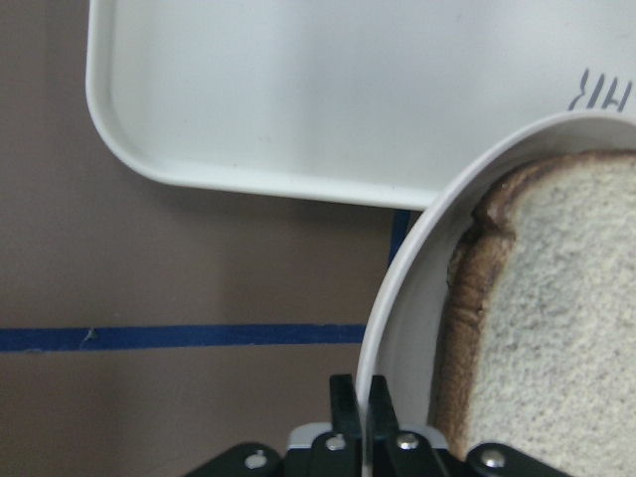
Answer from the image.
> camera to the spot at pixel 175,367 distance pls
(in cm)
21.5cm, roughly.
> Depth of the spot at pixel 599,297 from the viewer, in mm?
191mm from the camera.
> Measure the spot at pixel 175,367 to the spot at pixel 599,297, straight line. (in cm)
Somewhere around 18.8cm.
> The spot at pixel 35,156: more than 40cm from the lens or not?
no
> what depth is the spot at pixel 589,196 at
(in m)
I'd estimate 0.184m.
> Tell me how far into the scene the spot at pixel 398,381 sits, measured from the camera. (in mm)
It's 184mm away.
